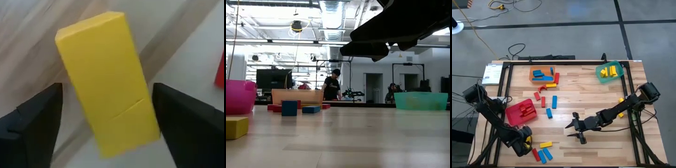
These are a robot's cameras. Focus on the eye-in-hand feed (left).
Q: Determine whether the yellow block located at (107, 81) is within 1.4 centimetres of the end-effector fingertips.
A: Nope
